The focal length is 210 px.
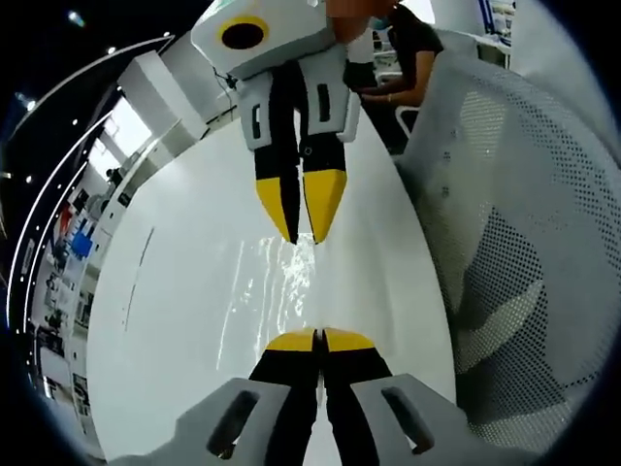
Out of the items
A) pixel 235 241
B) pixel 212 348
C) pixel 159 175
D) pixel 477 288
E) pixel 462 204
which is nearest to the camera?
pixel 477 288

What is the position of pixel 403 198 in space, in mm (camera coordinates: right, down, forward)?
(101, -42, 223)

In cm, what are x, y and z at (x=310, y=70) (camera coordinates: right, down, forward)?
(-0.4, -10.4, 10.0)

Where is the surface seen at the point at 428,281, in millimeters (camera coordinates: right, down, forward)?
(103, 43, 166)

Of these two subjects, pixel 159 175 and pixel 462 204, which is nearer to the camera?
pixel 462 204

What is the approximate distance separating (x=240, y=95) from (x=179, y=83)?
4.911 meters

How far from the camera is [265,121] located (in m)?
0.119

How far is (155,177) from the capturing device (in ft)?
2.502

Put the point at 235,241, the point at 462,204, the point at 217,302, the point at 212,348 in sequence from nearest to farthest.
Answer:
the point at 462,204
the point at 212,348
the point at 217,302
the point at 235,241

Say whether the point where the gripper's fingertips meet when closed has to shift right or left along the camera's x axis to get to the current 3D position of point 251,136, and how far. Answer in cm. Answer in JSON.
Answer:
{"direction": "left", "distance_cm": 4.2}

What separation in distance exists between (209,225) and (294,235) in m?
0.251

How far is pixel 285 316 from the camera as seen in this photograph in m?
0.197

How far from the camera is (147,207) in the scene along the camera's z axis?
566 mm

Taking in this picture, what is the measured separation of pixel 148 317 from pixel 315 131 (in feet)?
1.360

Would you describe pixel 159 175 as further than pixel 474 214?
Yes

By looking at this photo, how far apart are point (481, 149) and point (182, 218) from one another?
0.510 meters

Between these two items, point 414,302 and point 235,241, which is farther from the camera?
point 235,241

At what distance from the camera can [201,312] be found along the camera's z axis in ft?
0.770

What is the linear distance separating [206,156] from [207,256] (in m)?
0.413

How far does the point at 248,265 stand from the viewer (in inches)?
9.78

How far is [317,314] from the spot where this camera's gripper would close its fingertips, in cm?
6.8

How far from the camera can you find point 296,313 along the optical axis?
19.5 cm

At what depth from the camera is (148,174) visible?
7.355ft

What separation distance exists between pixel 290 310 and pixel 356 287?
0.070 metres

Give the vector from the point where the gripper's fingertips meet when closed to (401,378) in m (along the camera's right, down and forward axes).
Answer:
(0.033, 0.001, -0.069)

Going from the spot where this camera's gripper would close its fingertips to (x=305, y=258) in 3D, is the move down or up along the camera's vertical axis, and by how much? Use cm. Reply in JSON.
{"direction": "up", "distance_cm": 2.4}

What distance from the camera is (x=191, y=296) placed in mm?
256
